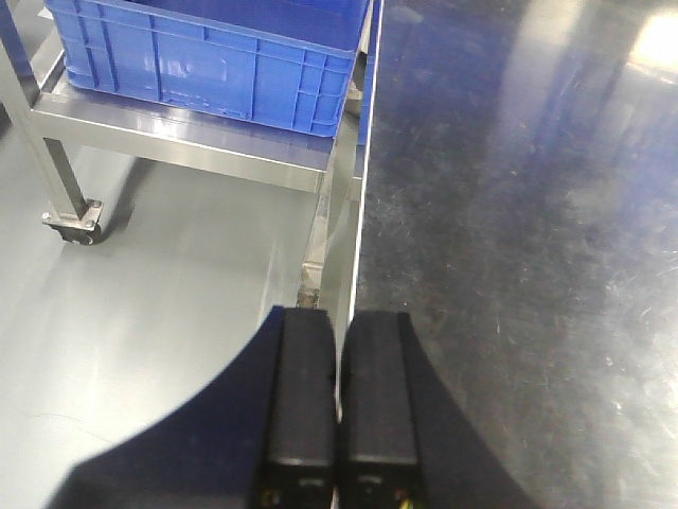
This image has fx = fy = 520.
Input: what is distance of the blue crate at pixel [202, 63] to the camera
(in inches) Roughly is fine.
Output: 29 inches
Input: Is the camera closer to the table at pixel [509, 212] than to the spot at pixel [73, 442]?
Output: Yes
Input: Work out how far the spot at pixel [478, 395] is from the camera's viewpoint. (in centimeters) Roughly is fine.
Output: 24 centimeters
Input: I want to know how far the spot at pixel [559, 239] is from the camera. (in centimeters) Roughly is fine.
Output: 29 centimeters
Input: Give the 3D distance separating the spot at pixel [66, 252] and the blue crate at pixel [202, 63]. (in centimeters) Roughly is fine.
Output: 58 centimeters
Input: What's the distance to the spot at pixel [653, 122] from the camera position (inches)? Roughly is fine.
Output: 14 inches
